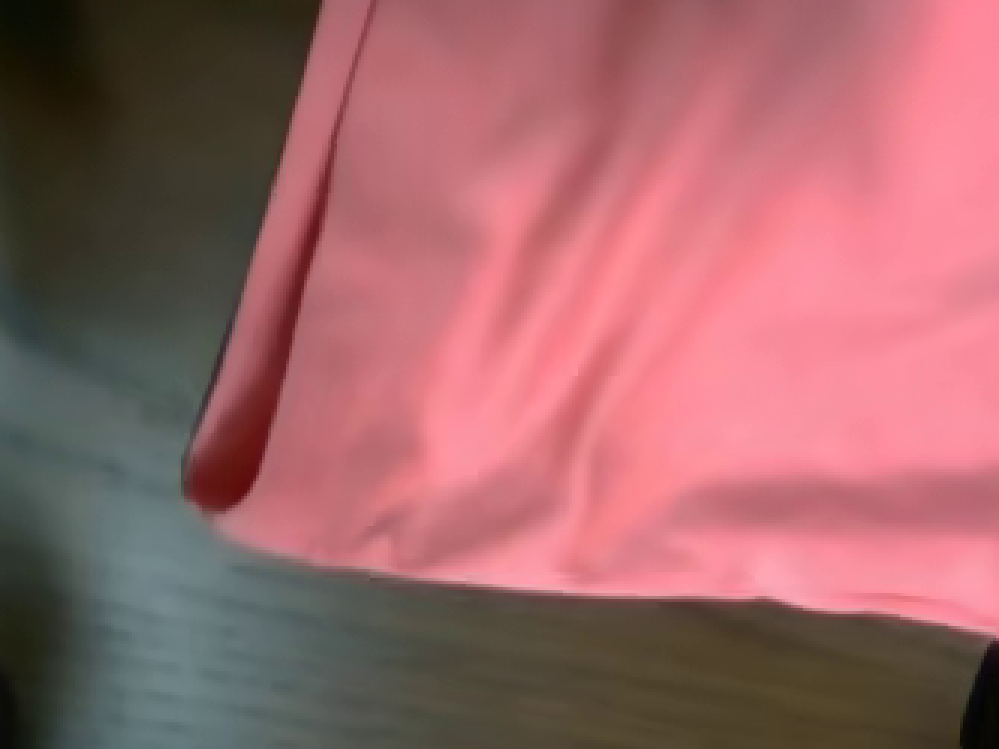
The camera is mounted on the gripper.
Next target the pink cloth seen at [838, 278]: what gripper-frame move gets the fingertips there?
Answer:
2.8 inches right; 0.0 inches up; 4.3 inches forward
